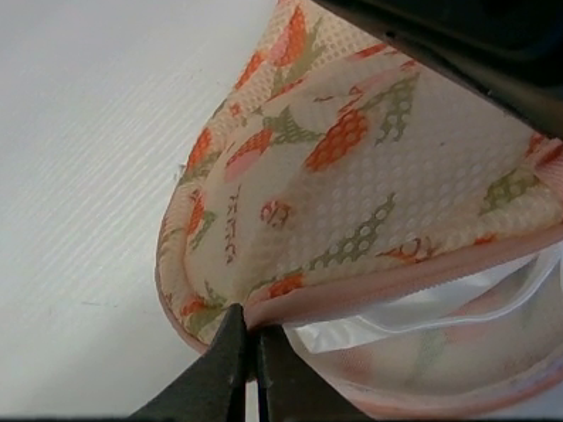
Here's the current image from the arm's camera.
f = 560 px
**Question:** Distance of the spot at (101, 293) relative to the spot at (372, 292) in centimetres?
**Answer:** 18.2 cm

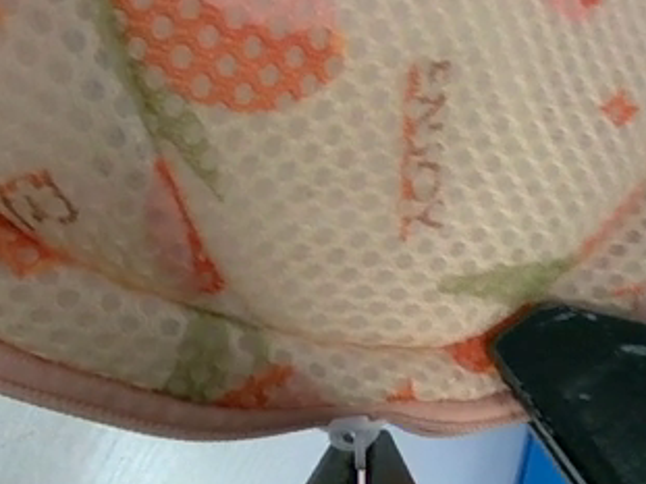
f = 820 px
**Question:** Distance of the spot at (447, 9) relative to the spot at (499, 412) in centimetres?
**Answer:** 6.1 cm

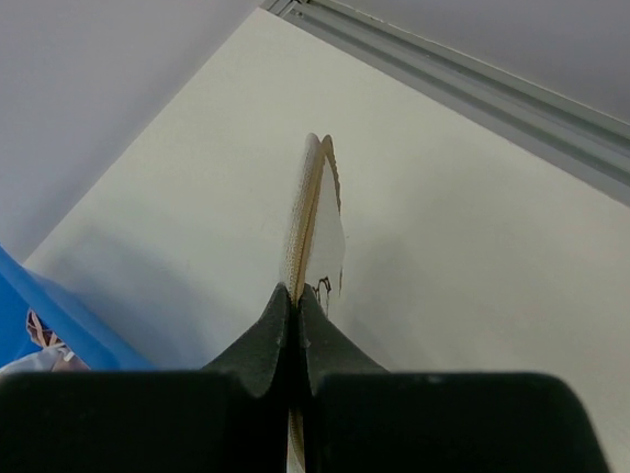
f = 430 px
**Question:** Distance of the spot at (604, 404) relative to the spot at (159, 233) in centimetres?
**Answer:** 44.8 cm

